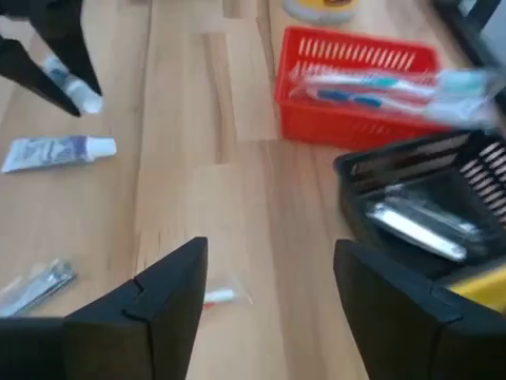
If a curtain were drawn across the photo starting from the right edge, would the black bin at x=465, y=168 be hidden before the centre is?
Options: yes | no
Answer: yes
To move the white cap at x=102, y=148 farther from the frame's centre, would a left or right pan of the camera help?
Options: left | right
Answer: right
